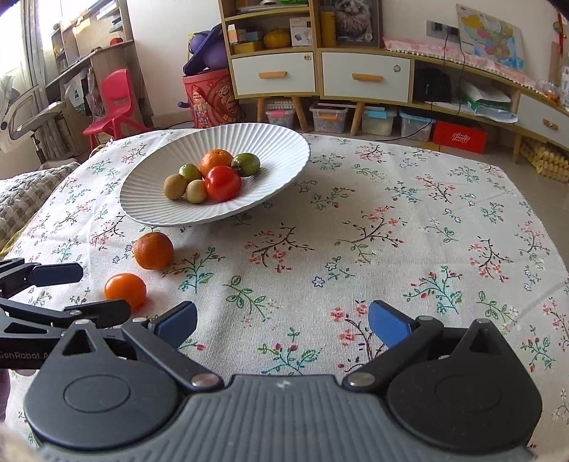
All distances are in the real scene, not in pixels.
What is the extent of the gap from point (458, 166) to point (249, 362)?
369mm

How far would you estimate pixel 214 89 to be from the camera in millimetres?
1094

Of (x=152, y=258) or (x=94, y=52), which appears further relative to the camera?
(x=94, y=52)

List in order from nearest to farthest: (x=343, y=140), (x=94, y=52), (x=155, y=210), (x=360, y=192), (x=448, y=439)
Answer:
(x=448, y=439) → (x=155, y=210) → (x=360, y=192) → (x=343, y=140) → (x=94, y=52)

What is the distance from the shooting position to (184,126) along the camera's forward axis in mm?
1443

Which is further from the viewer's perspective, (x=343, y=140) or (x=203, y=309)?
(x=343, y=140)

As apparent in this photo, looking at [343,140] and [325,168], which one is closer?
[325,168]

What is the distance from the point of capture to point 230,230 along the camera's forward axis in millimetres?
244

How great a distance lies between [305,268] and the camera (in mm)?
209

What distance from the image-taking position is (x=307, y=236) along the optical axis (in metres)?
0.235

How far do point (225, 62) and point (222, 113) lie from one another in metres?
0.271

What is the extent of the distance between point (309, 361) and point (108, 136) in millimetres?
1798

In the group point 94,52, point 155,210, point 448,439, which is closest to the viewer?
point 448,439

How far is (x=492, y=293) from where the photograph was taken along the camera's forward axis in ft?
0.551

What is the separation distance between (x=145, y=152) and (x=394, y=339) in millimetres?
473

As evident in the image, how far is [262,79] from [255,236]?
1.042 meters

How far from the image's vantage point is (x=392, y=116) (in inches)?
40.19

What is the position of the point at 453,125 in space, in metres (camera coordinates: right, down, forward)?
(0.782, -0.532, 0.943)

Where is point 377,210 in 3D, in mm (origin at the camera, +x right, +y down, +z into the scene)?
(96, -31, 255)

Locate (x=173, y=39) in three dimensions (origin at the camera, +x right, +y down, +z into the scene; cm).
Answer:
(-64.7, -119.5, 111.9)

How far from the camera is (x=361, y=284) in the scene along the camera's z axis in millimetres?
194

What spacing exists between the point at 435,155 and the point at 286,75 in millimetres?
882

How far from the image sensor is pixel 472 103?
0.821 metres
